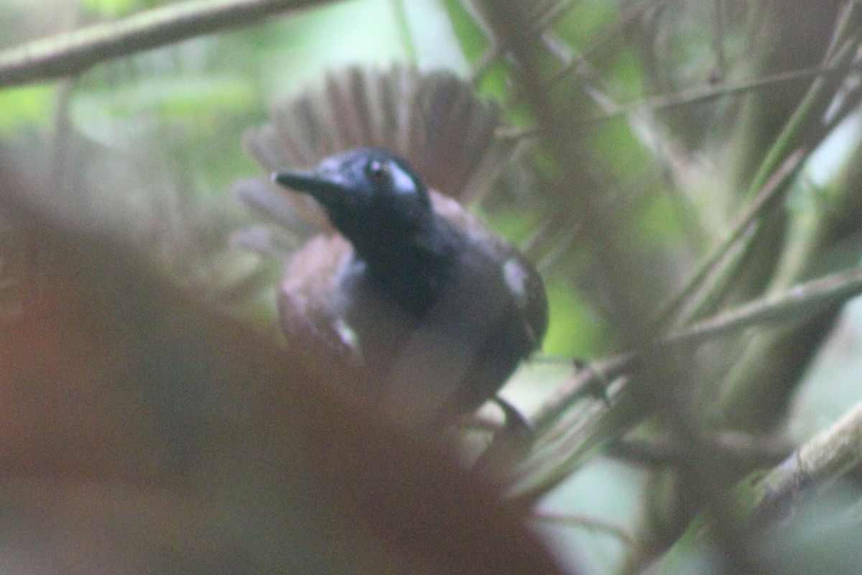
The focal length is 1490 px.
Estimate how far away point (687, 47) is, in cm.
42.7
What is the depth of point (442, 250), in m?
0.387
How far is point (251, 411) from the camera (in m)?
0.260
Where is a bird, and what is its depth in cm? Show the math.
Location: (396, 242)
Opposite edges: (337, 74), (458, 418)
Span in pixels = √((458 - 337)² + (418 - 74)²) = 365 px
Physical span ≈ 9.5 cm
Depth = focal length × physical span / span in pixels = 1490 × 9.5 / 365 = 38.8 cm
